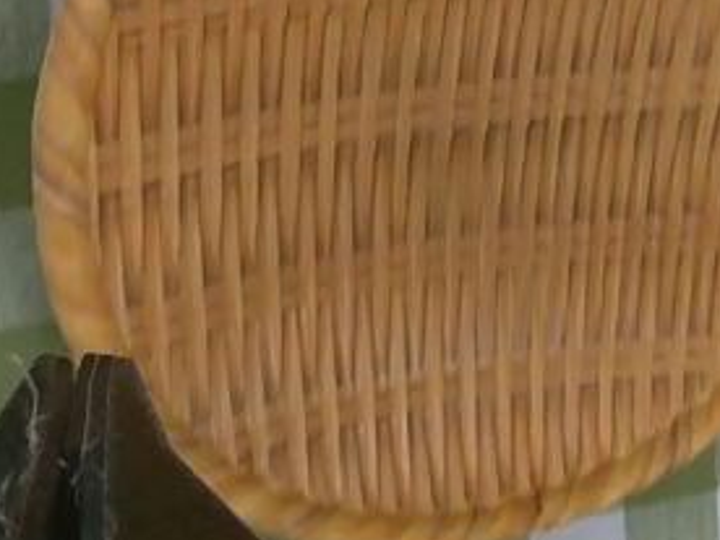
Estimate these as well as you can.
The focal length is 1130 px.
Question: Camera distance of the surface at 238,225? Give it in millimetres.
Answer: 202 millimeters

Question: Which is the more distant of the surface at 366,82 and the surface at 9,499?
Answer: the surface at 366,82

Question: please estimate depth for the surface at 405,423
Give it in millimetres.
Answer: 234 millimeters

